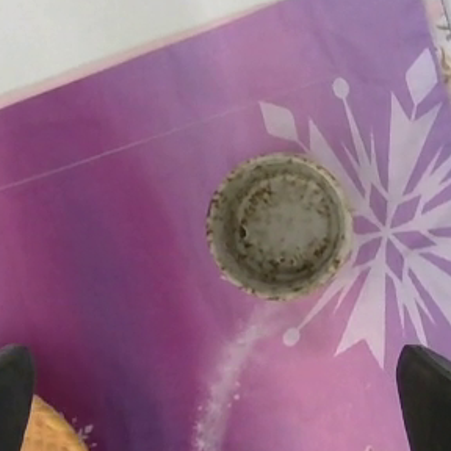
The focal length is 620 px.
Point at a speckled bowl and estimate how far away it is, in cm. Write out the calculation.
Position in the image: (279, 213)
Edges: (246, 161), (311, 290)
Span in pixels = sqrt((311 - 246)**2 + (290 - 161)**2) = 144 px
Physical span ~ 7.1 cm
Distance from the camera = focal length * physical span / span in pixels = 620 * 7.1 / 144 = 30.6 cm
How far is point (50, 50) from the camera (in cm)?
36.0
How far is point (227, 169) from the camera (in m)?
0.341
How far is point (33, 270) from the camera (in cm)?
36.9
